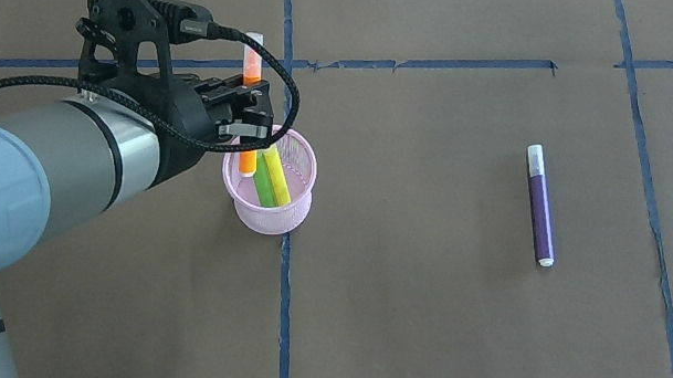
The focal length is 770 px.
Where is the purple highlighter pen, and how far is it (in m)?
(543, 214), 0.827 m
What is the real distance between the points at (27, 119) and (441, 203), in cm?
51.6
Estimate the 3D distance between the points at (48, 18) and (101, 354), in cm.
40.3
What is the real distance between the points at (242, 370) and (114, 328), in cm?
13.9
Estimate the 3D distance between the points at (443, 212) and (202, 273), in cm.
26.6
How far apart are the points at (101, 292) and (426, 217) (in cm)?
35.1
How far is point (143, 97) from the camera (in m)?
0.50
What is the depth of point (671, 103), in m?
0.89
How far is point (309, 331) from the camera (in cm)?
79.0
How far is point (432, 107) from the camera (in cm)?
88.4
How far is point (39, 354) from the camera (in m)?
0.78
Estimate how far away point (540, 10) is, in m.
0.93
